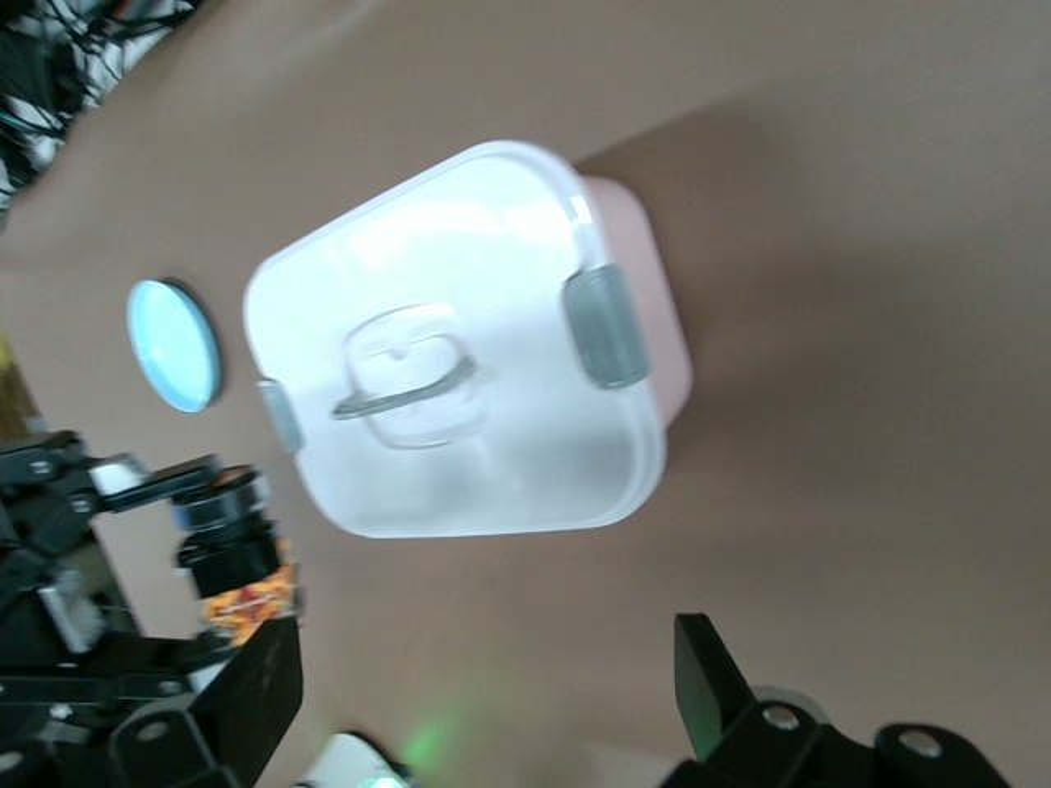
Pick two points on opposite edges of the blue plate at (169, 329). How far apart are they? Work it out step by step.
Real span ≈ 18.0 cm
Edge pixels: (153, 282), (196, 411)
Apparent span = √((196 − 153)² + (411 − 282)²) = 136 px
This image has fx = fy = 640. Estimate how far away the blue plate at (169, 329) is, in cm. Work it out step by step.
Depth = focal length × real span / apparent span = 640 × 18.0 / 136 = 84.7 cm
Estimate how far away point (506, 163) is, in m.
0.34
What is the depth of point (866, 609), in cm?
46.8
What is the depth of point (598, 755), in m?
0.68
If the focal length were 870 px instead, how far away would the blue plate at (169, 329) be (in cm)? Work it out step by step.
Depth = focal length × real span / apparent span = 870 × 18.0 / 136 = 115.1 cm
